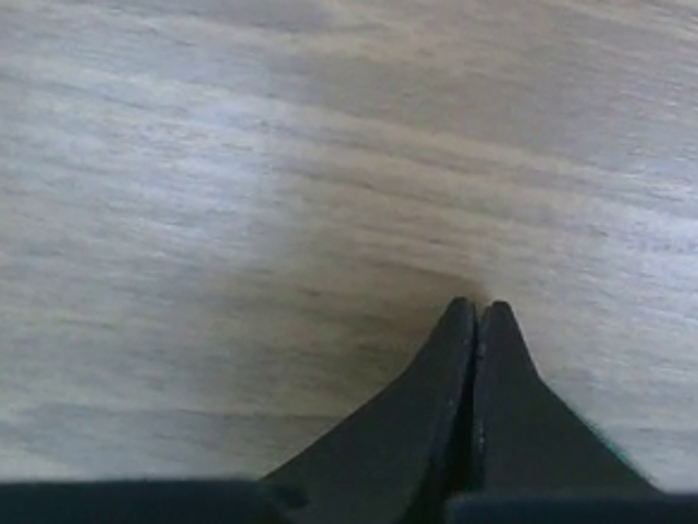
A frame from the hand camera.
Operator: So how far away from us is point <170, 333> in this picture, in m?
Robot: About 0.15 m
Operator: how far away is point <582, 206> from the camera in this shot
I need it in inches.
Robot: About 6 in
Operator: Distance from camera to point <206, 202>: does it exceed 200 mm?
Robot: No
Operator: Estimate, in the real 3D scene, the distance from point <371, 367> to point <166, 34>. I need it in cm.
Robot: About 6 cm
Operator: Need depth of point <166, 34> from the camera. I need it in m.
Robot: About 0.15 m
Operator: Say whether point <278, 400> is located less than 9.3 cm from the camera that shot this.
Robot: No
